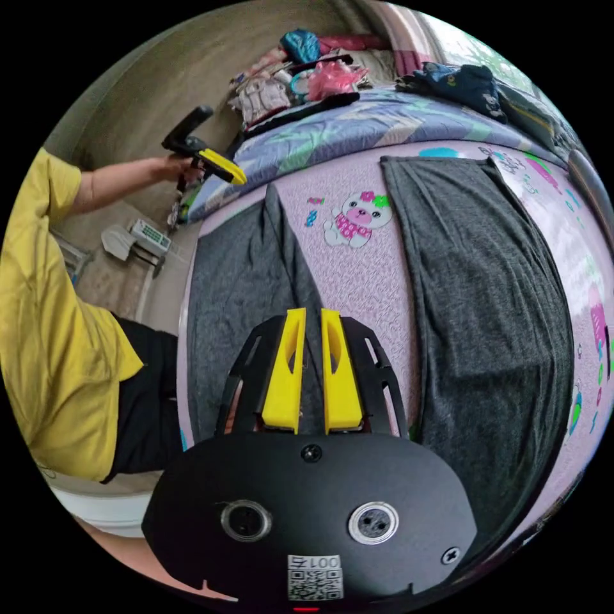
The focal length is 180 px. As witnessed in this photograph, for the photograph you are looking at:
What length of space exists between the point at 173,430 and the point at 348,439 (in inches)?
17.40

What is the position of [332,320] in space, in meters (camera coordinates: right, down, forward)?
(0.014, 0.005, 0.106)

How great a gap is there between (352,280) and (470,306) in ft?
0.529

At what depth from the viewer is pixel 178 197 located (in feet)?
7.037

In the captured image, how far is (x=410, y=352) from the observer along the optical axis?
0.186 m

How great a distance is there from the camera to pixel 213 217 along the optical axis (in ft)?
1.538

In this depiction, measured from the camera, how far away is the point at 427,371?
0.538ft

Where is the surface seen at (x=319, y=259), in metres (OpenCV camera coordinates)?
(0.016, -0.084, 0.276)

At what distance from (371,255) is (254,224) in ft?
0.870

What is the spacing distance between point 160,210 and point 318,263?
3.697m

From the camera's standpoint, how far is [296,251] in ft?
0.948

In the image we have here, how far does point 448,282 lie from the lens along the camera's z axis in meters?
0.185

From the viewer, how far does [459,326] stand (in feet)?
0.540

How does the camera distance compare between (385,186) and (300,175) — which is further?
(300,175)

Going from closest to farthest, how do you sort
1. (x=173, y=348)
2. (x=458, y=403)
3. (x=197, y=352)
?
1. (x=458, y=403)
2. (x=197, y=352)
3. (x=173, y=348)

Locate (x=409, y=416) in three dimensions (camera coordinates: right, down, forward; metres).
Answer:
(0.112, 0.116, 0.164)

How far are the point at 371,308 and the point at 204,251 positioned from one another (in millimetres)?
417

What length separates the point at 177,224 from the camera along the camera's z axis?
242.5cm

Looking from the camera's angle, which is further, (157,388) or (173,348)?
(173,348)

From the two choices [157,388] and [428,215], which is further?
[157,388]

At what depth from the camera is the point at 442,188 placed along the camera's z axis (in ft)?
0.743

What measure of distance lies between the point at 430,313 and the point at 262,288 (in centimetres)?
24.2

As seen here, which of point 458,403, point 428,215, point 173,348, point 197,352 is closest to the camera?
point 458,403
